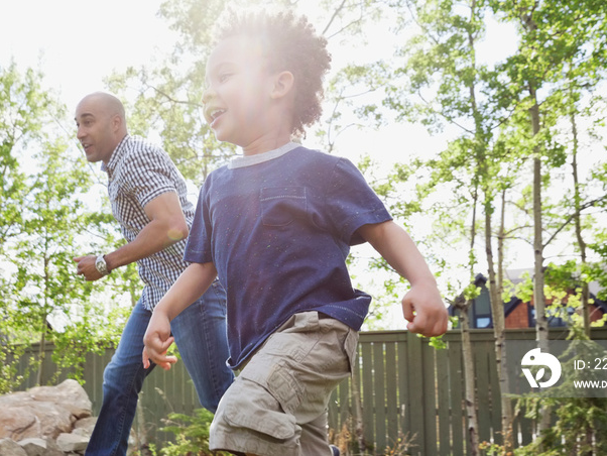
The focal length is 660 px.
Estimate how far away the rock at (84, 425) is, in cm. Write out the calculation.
Edge pixels: (73, 425), (95, 425)
Physical size ≈ 22.0 cm
Apparent size = 95 - 73 = 22 px
Depth = focal length × physical size / apparent size = 660 × 22.0 / 22 = 660.0 cm
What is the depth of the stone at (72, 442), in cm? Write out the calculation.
Edge pixels: (55, 441), (87, 445)
Physical size ≈ 28.7 cm
Apparent size = √((87 - 55)² + (445 - 441)²) = 32 px
Depth = focal length × physical size / apparent size = 660 × 28.7 / 32 = 591.9 cm
